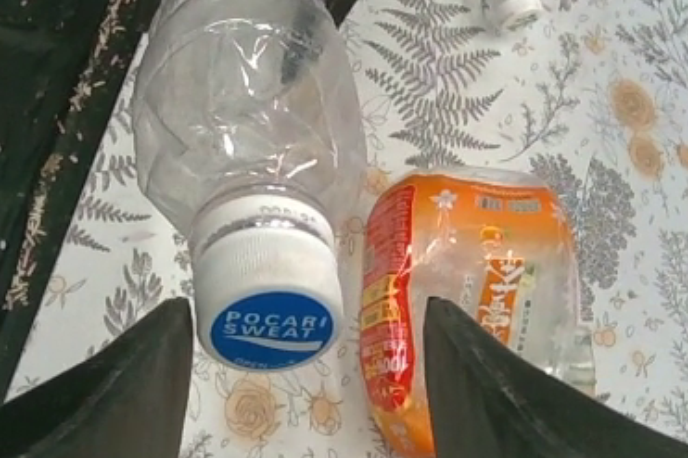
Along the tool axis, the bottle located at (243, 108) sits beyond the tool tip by 0.05 meters.
